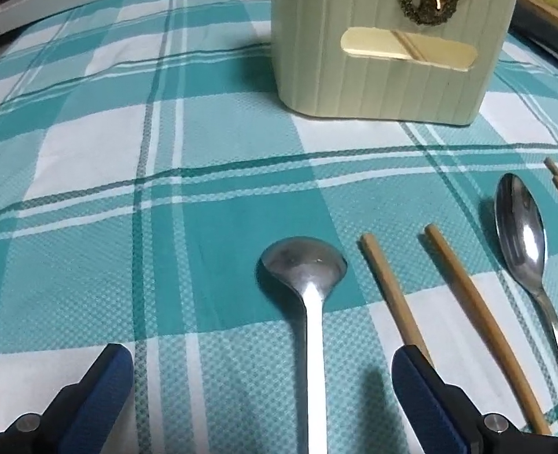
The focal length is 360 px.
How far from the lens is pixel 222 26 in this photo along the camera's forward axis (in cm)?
34.9

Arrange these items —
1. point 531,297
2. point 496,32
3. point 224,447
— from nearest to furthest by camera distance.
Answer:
point 224,447 < point 531,297 < point 496,32

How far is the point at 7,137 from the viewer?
0.23 meters

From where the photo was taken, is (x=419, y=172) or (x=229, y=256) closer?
(x=229, y=256)

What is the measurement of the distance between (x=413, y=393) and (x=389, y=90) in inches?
7.49

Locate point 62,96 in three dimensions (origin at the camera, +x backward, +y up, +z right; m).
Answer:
(-0.261, 0.120, -0.189)

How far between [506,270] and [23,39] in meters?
0.66

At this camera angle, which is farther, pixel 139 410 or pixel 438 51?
pixel 438 51

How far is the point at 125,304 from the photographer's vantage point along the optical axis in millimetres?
142

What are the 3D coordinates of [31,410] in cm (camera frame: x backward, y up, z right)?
(-10.7, -7.4, -10.1)

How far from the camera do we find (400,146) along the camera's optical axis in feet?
0.72

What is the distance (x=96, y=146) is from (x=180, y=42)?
176 millimetres

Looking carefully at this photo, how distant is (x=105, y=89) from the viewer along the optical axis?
10.33 inches

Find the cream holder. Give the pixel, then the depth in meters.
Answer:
(385, 41), 0.192 meters

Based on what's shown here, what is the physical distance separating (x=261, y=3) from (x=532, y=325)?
461 millimetres

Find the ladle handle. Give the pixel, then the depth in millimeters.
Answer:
(315, 417), 115 millimeters

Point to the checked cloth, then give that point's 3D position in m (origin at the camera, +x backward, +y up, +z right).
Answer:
(89,158), at (-0.203, 0.046, -0.120)

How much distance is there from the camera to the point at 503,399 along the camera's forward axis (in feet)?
0.38

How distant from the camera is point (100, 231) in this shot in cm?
16.7

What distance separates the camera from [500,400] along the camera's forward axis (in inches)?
4.60
